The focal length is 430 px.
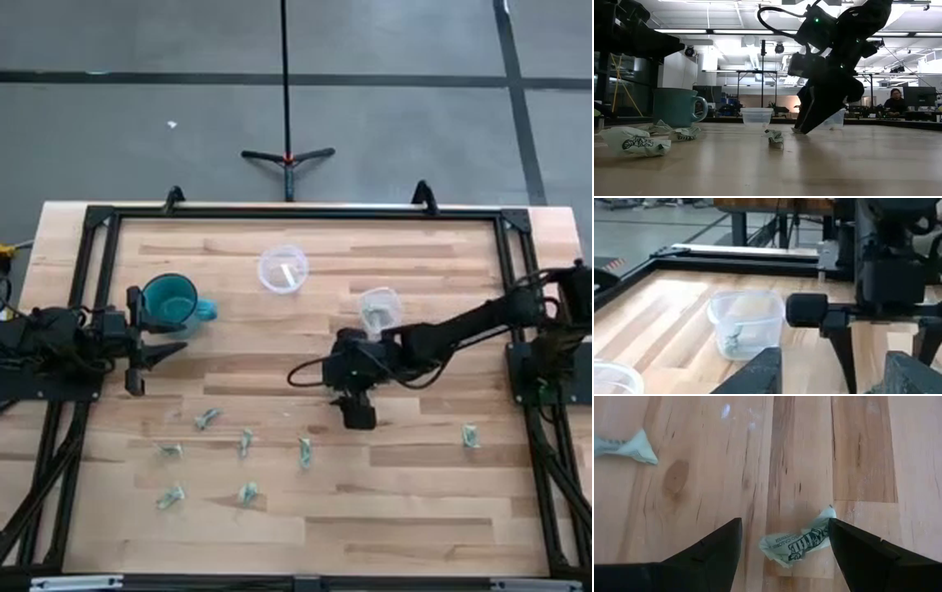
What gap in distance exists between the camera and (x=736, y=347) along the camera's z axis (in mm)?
485

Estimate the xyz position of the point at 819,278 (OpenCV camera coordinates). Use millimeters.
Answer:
(94, -31, 765)

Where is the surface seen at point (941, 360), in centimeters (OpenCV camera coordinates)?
(20.3, 7.5, 48.2)

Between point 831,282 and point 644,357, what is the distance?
1.183 ft

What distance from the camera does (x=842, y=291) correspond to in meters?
0.697

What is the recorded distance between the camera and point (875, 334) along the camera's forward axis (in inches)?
21.73

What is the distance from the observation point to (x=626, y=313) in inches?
24.70

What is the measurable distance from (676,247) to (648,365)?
44.8cm

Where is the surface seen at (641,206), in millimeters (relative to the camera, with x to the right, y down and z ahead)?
(-1458, -1040, 5084)

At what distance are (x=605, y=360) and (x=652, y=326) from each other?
100 mm

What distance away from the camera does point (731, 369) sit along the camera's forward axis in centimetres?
47.2

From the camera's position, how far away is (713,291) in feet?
2.321

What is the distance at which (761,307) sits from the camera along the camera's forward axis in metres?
0.596

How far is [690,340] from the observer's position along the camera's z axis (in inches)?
21.28

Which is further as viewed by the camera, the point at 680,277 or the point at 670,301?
the point at 680,277

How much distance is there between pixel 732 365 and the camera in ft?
1.578

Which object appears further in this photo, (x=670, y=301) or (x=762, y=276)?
(x=762, y=276)

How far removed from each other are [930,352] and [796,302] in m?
0.134

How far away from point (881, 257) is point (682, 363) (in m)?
0.257

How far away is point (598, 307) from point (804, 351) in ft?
1.071
